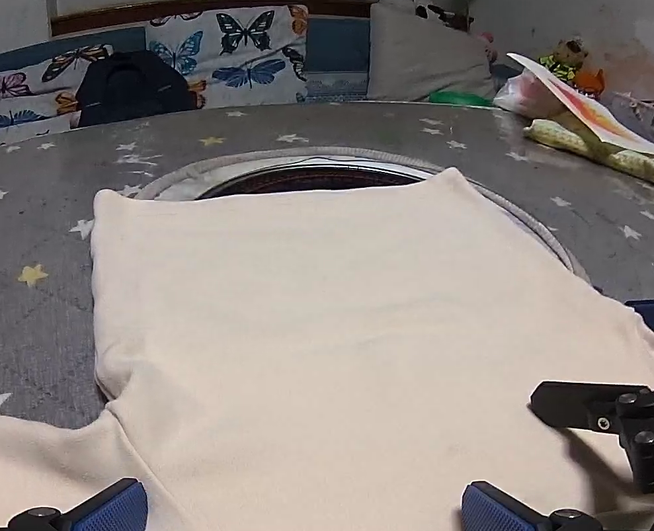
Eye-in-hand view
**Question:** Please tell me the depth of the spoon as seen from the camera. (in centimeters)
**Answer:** No spoon in view, so I can't say.

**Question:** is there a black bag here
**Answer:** Yep

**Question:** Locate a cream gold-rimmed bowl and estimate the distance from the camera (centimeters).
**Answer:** I can't see the cream gold-rimmed bowl here.

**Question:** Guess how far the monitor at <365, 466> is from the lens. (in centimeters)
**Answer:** This photo doesn't show any monitor.

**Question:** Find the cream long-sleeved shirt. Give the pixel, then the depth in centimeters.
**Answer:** <316, 350>, 21.5 centimetres

